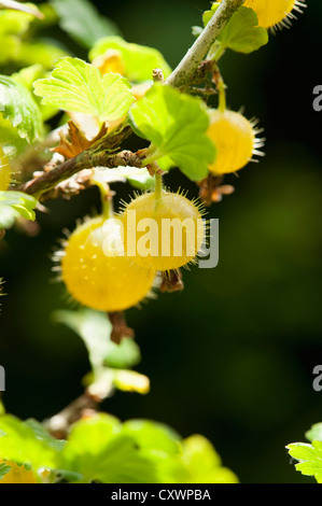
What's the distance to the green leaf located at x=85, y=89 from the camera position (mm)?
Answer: 165 millimetres.
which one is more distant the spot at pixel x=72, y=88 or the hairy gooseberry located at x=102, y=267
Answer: The hairy gooseberry located at x=102, y=267.
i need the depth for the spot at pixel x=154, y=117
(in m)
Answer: 0.150 metres.
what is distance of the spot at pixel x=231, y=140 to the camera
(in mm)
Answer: 183 millimetres.
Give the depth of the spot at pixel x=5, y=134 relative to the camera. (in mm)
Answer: 178 millimetres.
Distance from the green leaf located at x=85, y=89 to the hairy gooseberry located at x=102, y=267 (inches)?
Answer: 1.6 inches.
